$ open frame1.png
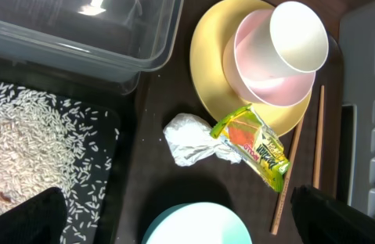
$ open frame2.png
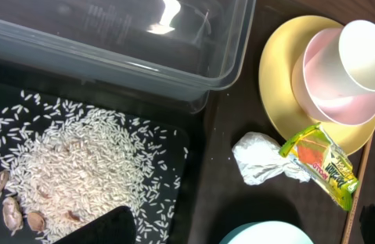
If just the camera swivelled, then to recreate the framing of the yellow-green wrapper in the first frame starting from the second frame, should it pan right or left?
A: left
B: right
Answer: B
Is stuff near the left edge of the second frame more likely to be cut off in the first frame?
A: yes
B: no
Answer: A
